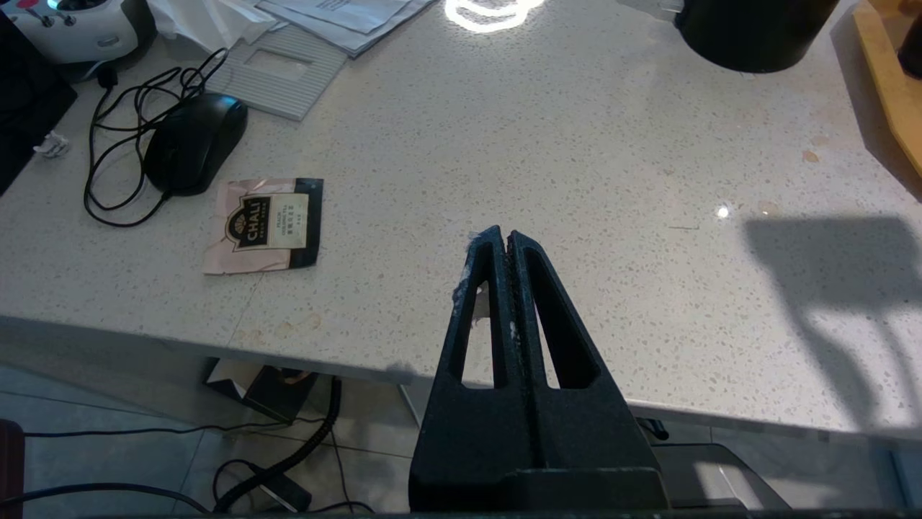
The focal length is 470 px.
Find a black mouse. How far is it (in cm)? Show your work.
Pixel: (199, 132)
Endpoints: (159, 189), (223, 94)
Size in pixels = sqrt((223 - 159)**2 + (189 - 94)**2) = 115 px
True size ~ 10.6 cm
Distance = focal length * true size / size in pixels = 470 * 10.6 / 115 = 43.3 cm
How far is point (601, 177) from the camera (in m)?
0.42
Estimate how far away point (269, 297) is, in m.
0.36
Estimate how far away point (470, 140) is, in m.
0.44
